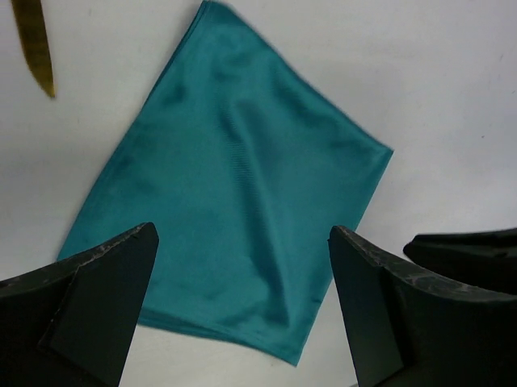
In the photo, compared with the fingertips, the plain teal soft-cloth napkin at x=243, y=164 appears higher.
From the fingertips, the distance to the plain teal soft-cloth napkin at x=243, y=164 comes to 0.13 m.
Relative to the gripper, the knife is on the left.
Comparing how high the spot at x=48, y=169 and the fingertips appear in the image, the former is higher.
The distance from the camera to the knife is 0.20 m.
